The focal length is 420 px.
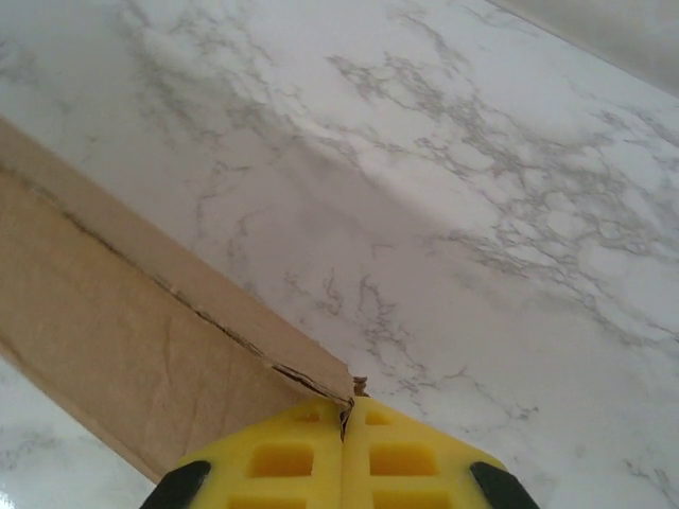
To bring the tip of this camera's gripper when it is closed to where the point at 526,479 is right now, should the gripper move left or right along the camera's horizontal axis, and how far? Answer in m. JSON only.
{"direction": "right", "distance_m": 0.119}

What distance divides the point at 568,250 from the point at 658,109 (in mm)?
193

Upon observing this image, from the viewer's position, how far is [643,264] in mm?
328

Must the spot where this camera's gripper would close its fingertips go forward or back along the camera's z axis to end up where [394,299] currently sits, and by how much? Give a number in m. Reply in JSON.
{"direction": "forward", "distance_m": 0.208}

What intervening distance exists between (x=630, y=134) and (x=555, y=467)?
30.0cm

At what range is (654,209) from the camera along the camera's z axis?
1.144 ft

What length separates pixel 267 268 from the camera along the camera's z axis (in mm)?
302

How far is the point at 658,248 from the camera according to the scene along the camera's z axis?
33.4 cm

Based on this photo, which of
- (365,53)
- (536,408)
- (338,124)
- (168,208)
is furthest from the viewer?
(365,53)

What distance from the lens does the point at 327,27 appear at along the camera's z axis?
398 mm

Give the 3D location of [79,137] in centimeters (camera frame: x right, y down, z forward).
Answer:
(-20.8, -9.6, 33.0)

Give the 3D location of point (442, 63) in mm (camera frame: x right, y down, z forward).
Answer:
(98, -184, 392)

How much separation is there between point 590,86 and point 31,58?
0.506 meters

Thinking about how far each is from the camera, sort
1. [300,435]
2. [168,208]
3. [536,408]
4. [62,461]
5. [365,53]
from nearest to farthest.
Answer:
1. [300,435]
2. [62,461]
3. [536,408]
4. [168,208]
5. [365,53]

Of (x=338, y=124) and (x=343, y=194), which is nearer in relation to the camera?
(x=343, y=194)

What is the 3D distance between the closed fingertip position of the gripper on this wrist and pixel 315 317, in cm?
19.9

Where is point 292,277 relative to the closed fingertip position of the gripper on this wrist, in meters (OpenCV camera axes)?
(-0.034, -0.022, 0.208)

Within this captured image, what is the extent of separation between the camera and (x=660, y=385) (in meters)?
0.293

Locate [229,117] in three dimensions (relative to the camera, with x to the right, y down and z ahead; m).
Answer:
(-0.092, -0.118, 0.349)

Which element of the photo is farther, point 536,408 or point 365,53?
point 365,53

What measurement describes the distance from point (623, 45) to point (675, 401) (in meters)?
0.338

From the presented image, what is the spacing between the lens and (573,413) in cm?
28.1

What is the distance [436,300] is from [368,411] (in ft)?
0.756

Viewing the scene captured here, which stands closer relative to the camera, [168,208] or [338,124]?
[168,208]

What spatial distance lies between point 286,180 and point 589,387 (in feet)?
0.875

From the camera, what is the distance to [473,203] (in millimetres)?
336

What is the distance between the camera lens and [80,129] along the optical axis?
333 mm
